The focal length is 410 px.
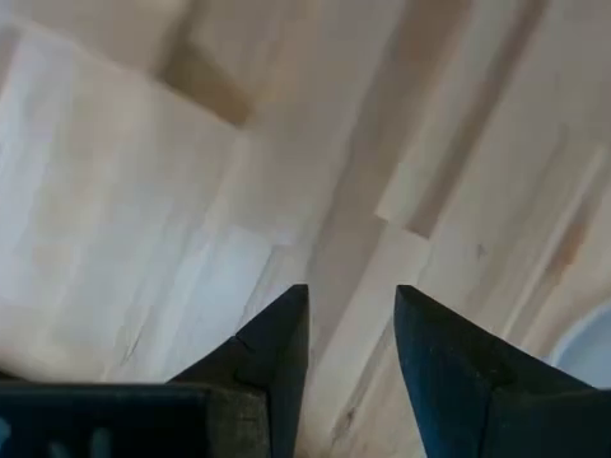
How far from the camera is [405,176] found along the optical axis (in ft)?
0.951

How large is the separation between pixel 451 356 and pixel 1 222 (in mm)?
332

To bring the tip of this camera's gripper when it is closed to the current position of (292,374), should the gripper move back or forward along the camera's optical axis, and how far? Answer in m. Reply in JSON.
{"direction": "back", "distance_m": 0.035}

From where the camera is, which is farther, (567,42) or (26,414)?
(567,42)

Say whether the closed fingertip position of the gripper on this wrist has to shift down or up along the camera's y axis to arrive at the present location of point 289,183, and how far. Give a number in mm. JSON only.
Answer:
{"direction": "up", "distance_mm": 52}

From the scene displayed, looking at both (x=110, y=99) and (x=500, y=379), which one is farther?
(x=110, y=99)

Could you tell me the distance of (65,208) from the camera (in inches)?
11.65

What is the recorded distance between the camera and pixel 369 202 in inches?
11.53

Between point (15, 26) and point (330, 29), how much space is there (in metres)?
0.209

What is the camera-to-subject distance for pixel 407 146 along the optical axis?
0.943 feet

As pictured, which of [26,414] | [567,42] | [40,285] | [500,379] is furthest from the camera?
[40,285]

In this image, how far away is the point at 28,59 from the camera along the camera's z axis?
282 mm

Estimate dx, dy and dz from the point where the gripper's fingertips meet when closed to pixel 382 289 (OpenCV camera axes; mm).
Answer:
(43, 24, 192)

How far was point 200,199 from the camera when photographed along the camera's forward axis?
0.294 m

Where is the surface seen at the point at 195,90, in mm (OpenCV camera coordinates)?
(-75, -94, 284)

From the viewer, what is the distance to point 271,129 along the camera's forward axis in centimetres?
28.7

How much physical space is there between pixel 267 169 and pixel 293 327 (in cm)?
22.3

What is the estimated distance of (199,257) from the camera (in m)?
0.300

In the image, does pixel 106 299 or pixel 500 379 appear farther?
pixel 106 299

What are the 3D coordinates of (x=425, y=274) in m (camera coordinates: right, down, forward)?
(0.088, 0.033, 0.299)

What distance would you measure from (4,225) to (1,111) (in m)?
0.079

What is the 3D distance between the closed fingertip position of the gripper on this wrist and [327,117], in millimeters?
202

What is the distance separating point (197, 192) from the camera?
11.56 inches

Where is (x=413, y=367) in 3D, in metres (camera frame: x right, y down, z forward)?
(0.024, 0.031, 0.091)

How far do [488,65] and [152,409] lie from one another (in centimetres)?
30.9

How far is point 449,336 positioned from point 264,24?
262 mm

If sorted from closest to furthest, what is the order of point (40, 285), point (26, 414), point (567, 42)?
point (26, 414) → point (567, 42) → point (40, 285)
